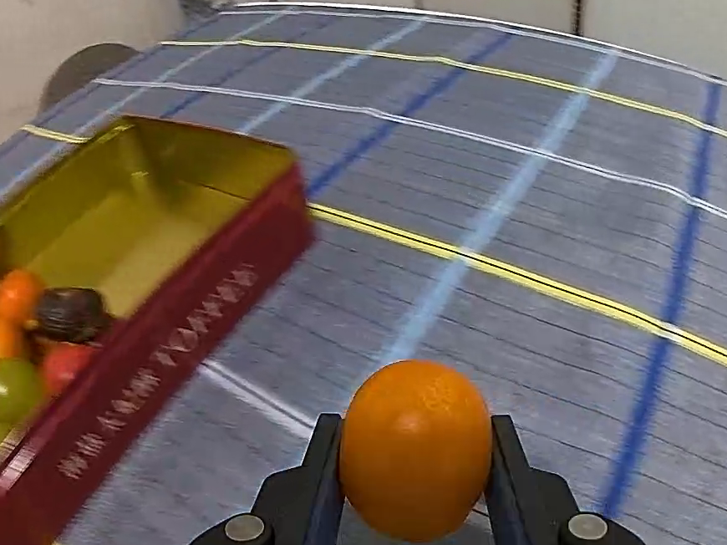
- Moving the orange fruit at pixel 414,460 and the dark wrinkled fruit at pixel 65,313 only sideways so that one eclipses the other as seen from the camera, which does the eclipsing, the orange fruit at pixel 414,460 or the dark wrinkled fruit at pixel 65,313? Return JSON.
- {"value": "the orange fruit"}
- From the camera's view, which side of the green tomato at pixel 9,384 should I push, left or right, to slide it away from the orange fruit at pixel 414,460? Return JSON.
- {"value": "right"}
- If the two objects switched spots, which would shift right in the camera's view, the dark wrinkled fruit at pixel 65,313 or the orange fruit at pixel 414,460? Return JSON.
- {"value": "the dark wrinkled fruit"}
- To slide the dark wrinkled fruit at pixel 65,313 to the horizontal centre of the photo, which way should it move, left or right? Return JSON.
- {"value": "right"}
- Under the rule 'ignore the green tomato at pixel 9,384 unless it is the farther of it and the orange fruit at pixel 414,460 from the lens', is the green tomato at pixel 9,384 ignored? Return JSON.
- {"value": "no"}
